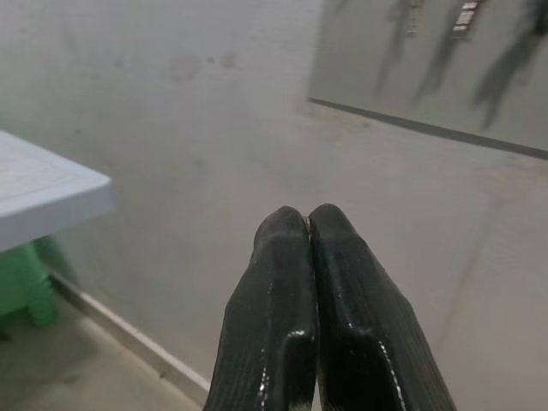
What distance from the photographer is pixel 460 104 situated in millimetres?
384

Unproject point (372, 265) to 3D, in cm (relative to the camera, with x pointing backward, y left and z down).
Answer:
(-7.0, -2.0, 1.2)

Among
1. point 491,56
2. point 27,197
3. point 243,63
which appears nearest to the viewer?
point 491,56

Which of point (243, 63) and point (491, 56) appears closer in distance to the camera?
point (491, 56)

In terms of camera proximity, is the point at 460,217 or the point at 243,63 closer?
the point at 460,217

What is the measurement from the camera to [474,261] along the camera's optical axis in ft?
1.437

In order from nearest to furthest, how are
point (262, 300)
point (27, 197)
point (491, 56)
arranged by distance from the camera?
point (262, 300), point (491, 56), point (27, 197)

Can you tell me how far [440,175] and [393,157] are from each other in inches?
2.40

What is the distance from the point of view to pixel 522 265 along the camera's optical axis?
41.0cm

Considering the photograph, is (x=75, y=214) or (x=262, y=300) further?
(x=75, y=214)

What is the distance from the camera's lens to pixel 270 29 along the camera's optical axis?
0.489 m

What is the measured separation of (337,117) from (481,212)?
0.214m

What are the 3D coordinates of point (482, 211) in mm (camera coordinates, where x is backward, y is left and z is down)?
(-413, -247, 8)

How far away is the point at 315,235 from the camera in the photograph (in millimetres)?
81

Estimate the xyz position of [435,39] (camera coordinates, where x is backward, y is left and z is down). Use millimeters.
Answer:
(-374, -174, -179)

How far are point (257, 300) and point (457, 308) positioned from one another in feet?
1.622

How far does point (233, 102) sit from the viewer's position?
0.569 m

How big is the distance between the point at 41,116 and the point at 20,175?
559mm

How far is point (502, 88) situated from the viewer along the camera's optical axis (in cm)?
35.7

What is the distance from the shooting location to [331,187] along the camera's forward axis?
20.33 inches

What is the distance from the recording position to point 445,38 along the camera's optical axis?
36.8 centimetres

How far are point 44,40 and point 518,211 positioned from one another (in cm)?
103.7

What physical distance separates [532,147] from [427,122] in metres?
0.107
